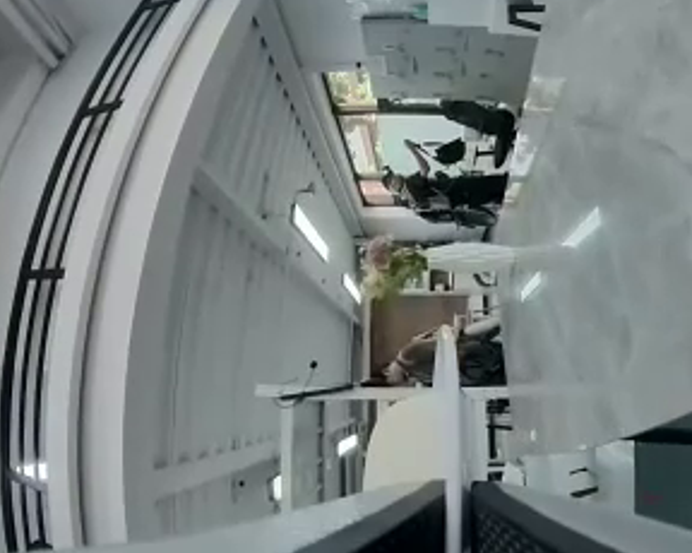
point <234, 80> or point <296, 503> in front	point <296, 503>
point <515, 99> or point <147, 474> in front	point <147, 474>
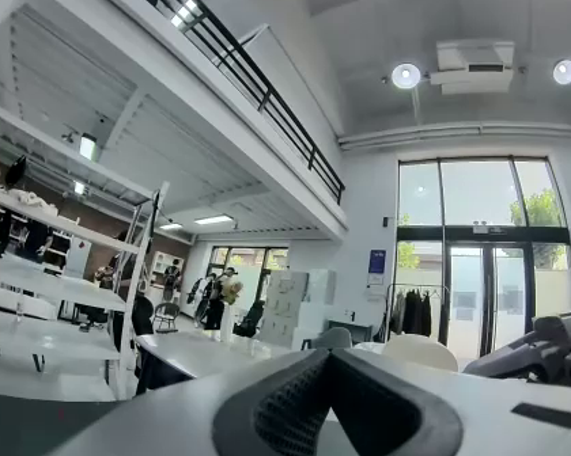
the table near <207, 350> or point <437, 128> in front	the table near <207, 350>
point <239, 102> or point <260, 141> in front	point <239, 102>
